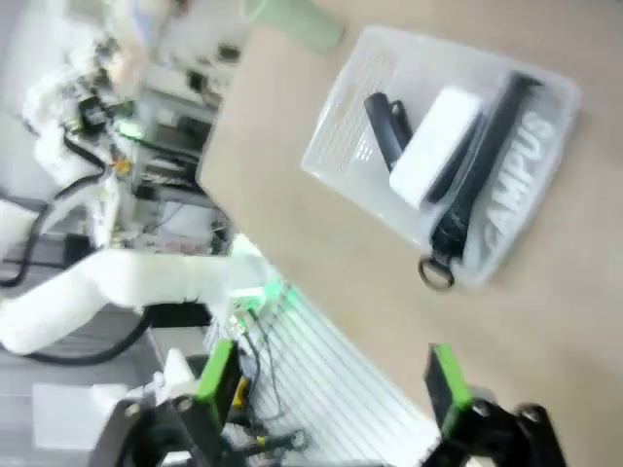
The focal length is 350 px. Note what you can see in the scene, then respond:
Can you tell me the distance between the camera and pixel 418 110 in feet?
1.287

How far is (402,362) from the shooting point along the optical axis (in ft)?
1.390

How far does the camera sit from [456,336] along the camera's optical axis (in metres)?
0.374

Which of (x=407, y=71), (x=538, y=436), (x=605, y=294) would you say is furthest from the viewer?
(x=407, y=71)

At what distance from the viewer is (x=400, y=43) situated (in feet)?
1.273

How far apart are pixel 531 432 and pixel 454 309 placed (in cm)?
32.8

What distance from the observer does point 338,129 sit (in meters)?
0.443

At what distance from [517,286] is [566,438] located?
17.6 centimetres

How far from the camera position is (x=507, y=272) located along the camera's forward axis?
32.8 centimetres

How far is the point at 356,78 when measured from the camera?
420mm

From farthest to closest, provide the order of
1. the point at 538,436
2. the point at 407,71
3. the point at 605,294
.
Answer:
the point at 407,71
the point at 605,294
the point at 538,436

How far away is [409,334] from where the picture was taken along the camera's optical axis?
1.388 ft

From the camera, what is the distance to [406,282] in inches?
17.07

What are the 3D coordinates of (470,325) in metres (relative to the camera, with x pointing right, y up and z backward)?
(0.184, -0.090, -0.360)

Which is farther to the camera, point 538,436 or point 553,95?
point 553,95

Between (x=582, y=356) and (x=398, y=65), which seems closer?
(x=582, y=356)

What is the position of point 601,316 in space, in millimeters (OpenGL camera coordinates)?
(274, -66, -241)

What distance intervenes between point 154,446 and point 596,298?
0.353m

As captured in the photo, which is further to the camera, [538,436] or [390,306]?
[390,306]

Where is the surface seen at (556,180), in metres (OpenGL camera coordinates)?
(0.243, 0.062, -0.280)

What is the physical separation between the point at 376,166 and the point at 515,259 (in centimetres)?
20.4

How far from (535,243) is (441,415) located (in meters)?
0.277

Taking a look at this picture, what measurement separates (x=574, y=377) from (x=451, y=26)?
0.432 meters
